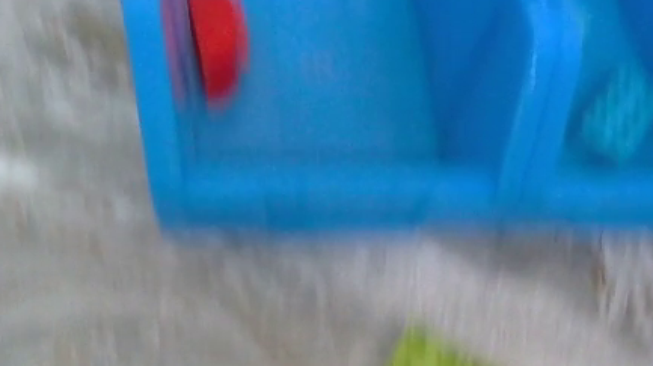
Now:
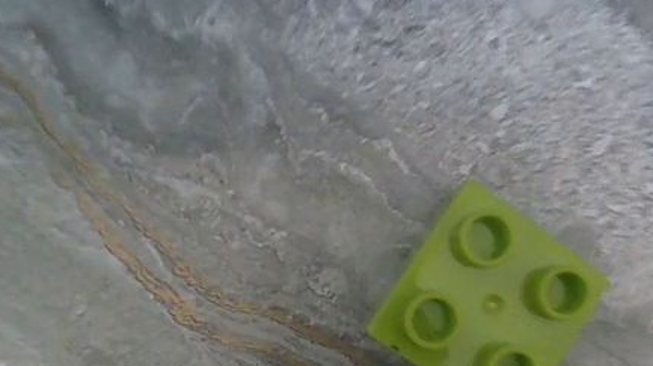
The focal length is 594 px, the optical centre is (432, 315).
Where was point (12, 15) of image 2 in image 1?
[231, 269]
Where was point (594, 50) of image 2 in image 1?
[455, 276]
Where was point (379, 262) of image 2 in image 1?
[373, 359]
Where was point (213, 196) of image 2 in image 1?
[305, 333]
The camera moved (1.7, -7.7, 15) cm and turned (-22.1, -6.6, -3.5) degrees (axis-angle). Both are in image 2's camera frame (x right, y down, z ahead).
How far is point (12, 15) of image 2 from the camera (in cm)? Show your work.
Match in image 1: (231, 269)
Lens distortion: small
Without the rotation = (231, 269) rotated by (22.1, 6.6, 3.5) degrees = (298, 13)
Parallax in x = 298 - 12 = 286 px
Pixels from centre = 298 - 432 = -134 px
Depth = (focal length * move right - pixels from centre * move ahead) / parallax = (594 * 1.7 - (-134) * 15) / 286 = (1009.8 - (-2010)) / 286 = 3019.8 / 286 = 10.6 cm
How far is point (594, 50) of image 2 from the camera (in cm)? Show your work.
Match in image 1: (455, 276)
Lens distortion: small
Without the rotation = (455, 276) rotated by (22.1, 6.6, 3.5) degrees = (542, 29)
Parallax in x = 542 - 594 = -52 px
Pixels from centre = 542 - 432 = 110 px
Depth = (focal length * move right - pixels from centre * move ahead) / parallax = (594 * 1.7 - 110 * 15) / (-52) = (1009.8 - 1650) / (-52) = -640.2 / (-52) = 12.3 cm
